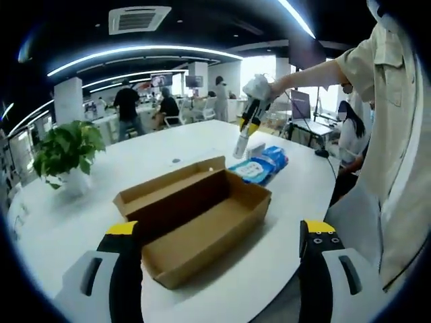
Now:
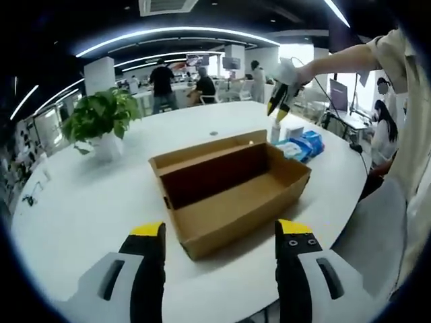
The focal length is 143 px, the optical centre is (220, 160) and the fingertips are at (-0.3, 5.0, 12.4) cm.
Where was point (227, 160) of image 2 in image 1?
[188, 192]
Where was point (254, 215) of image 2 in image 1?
[221, 242]
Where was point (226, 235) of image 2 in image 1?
[196, 265]
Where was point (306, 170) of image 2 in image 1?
[267, 193]
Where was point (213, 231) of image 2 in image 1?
[184, 263]
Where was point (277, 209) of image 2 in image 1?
[243, 233]
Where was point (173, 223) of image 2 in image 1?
[144, 259]
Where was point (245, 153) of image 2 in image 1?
[206, 182]
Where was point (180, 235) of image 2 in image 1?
[151, 271]
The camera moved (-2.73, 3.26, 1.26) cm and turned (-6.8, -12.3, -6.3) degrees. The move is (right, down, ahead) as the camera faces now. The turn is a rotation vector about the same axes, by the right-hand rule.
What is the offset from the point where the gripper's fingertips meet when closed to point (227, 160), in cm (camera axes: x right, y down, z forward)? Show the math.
Same point in image 1: (188, 192)
Lens distortion: too large to triangulate
Depth ~ 33.5 cm
Right of the camera = (x - centre x) * depth / focal length = (227 - 220) * 33.5 / 143 = 1.6 cm
Down from the camera = (y - centre y) * depth / focal length = (160 - 160) * 33.5 / 143 = 0.0 cm
From the fingertips = (right, down, depth) - fingertips = (1.6, 0.0, 33.5) - (-0.3, 5.0, 12.4) = (1.9, -5.0, 21.1) cm
Between the fingers? no
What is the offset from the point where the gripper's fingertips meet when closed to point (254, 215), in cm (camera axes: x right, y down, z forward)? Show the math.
Same point in image 1: (221, 242)
Lens distortion: too large to triangulate
Depth ~ 21.0 cm
Right of the camera ~ 5.3 cm
Down from the camera ~ 8.8 cm
From the fingertips = (right, down, depth) - fingertips = (5.3, 8.8, 21.0) - (-0.3, 5.0, 12.4) = (5.6, 3.8, 8.6) cm
Between the fingers? no
